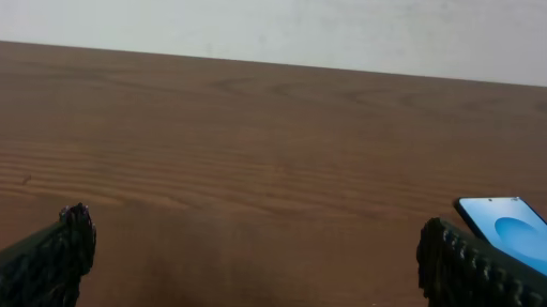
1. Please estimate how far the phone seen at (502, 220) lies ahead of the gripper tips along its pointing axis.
7.0 inches forward.
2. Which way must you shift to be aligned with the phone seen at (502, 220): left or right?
The answer is right.
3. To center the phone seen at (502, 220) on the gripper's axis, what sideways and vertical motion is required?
Go 9.2 inches right and 6.3 inches down.
